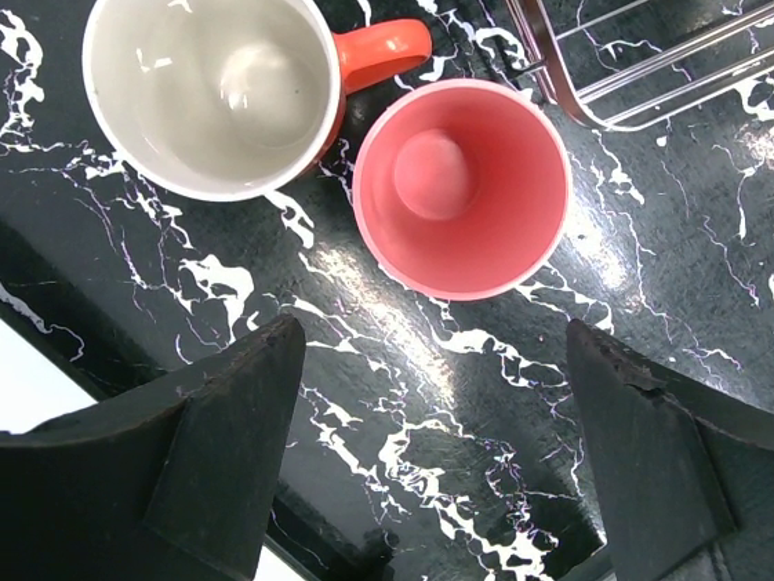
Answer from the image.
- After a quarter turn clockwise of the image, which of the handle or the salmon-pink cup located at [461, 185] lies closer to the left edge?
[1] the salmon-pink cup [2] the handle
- [1]
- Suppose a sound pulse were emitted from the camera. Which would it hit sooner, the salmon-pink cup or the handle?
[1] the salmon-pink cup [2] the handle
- [2]
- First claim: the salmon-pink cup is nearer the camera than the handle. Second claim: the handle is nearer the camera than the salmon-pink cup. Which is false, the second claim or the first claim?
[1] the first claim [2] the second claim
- [1]
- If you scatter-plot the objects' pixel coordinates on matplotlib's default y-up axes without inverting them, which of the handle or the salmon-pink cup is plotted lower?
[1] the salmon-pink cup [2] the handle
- [2]
